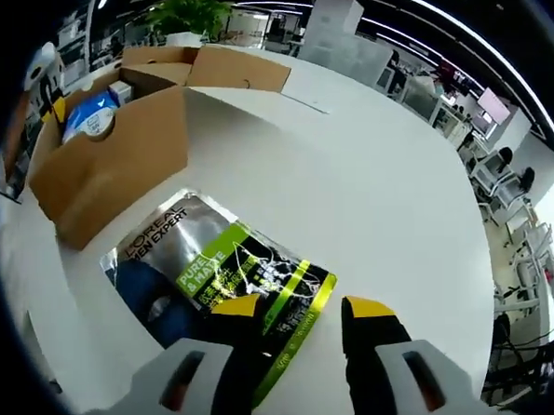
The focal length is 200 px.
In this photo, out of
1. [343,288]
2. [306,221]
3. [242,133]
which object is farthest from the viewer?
[242,133]

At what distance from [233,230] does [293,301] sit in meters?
0.070

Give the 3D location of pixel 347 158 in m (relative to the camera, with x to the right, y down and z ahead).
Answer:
(0.099, -0.069, 0.257)

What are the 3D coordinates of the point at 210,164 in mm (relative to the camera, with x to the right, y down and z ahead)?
(-73, -47, 202)

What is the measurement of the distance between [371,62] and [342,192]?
0.913 metres

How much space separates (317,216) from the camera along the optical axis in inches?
7.25

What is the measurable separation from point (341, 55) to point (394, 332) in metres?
1.112

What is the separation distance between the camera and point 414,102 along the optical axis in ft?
5.140

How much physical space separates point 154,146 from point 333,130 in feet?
0.892

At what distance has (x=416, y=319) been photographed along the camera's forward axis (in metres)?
0.128

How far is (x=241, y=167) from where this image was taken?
0.679ft

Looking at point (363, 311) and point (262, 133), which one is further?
point (262, 133)

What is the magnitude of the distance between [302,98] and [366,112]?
0.600 ft

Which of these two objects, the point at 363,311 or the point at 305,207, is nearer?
the point at 363,311

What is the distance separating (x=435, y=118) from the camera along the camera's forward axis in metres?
1.449

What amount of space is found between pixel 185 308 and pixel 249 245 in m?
0.067

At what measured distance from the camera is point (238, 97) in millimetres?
328

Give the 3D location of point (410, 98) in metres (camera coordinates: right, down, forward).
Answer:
(1.490, -1.282, 1.604)

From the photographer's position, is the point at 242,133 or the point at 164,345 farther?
the point at 242,133

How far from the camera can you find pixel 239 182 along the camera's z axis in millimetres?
193

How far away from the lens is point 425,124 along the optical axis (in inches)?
24.00

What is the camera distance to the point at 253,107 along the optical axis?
30.5 cm

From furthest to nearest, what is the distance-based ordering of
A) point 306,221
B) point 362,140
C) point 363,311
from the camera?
point 362,140, point 306,221, point 363,311
